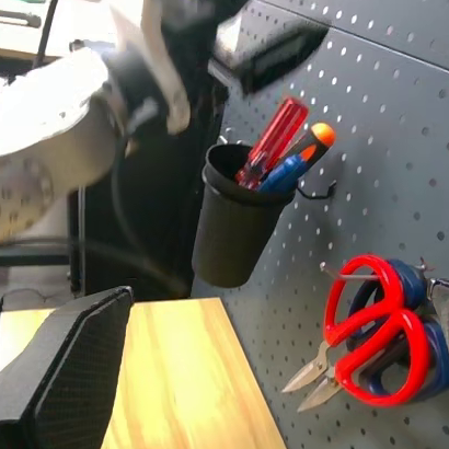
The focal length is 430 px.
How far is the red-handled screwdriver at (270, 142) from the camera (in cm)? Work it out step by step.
Physical size ≈ 2.0 cm
Endpoints: (262, 137), (284, 151)
Apparent size = √((284 − 262)² + (151 − 137)²) = 26 px
Distance = focal length × physical size / apparent size = 430 × 2.0 / 26 = 33.1 cm
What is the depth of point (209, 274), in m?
0.391
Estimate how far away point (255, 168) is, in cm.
34.8
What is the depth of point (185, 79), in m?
0.262
